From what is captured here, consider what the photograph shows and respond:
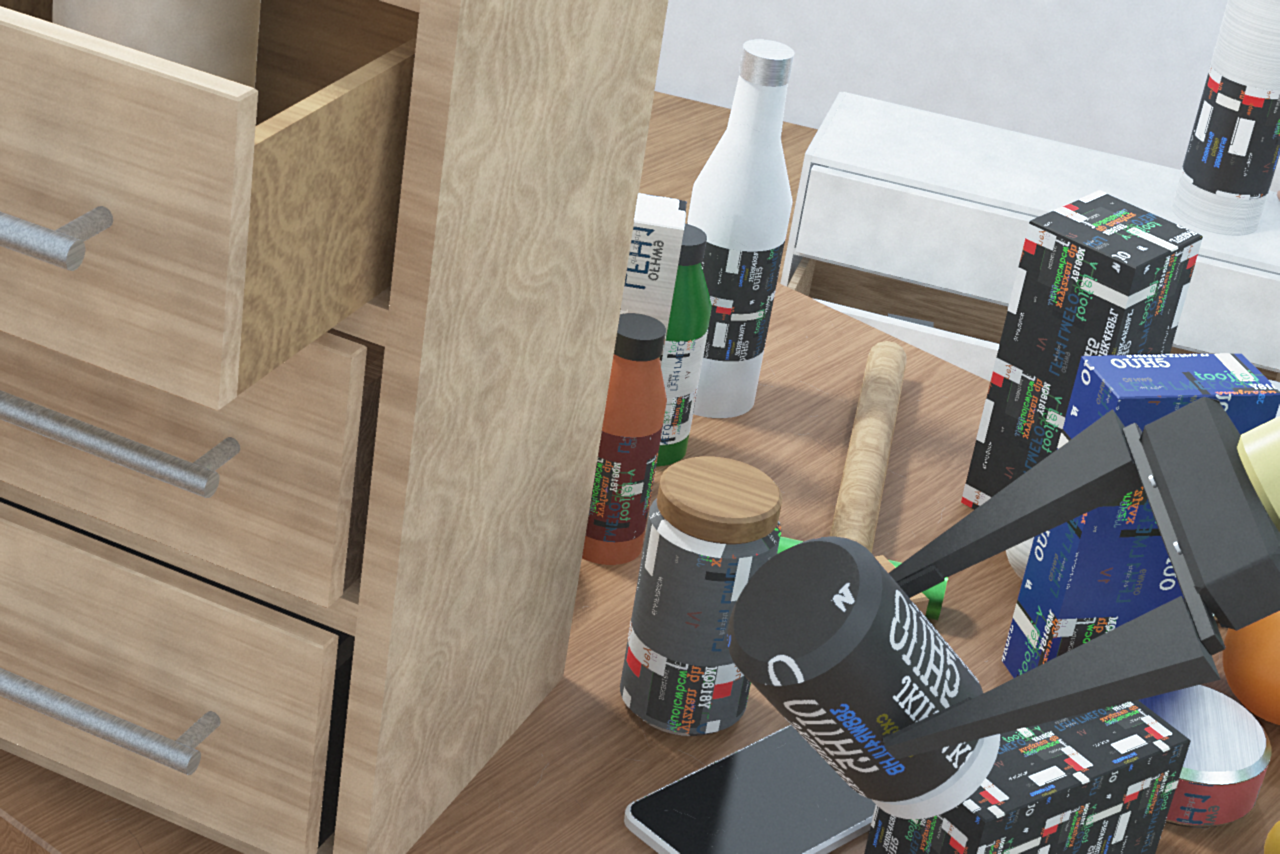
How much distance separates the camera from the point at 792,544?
134.1 cm

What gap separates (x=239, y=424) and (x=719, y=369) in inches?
21.74

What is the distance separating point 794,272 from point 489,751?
1.428 meters

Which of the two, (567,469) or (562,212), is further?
(567,469)

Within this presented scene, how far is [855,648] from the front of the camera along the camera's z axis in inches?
33.97

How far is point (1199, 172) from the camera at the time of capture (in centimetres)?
240.1

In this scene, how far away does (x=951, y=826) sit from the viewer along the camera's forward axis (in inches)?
42.85

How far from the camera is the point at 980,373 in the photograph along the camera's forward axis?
94.26 inches

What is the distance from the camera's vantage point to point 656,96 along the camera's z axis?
12.844 ft

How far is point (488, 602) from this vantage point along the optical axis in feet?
3.629

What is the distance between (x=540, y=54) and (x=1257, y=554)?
336 millimetres

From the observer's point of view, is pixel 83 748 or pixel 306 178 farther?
pixel 83 748

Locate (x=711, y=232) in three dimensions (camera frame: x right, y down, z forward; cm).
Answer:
(4.2, -11.5, 145.0)

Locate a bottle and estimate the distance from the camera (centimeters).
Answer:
(628, 443), 130.7 centimeters

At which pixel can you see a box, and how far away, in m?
[1069,311], 1.367 m

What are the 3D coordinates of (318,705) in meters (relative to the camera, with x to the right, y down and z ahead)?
(-0.135, 0.117, 1.025)

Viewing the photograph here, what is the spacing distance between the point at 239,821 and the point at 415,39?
0.364 metres

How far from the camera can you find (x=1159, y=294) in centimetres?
137.1

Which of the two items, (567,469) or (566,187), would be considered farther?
(567,469)
